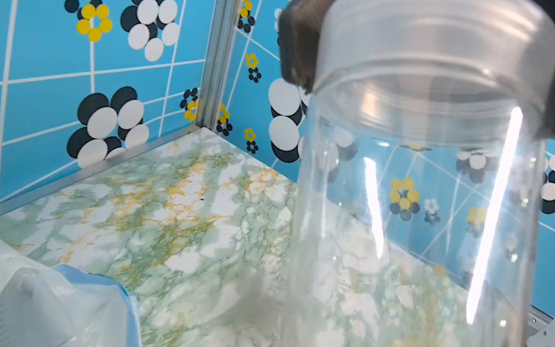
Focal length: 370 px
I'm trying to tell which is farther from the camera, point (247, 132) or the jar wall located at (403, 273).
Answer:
point (247, 132)
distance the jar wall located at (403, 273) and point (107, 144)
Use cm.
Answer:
78.1 cm
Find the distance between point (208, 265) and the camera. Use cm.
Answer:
62.6 cm
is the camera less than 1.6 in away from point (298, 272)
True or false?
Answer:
false
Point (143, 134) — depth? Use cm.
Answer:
83.9 cm
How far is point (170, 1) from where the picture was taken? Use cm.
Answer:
72.8 cm
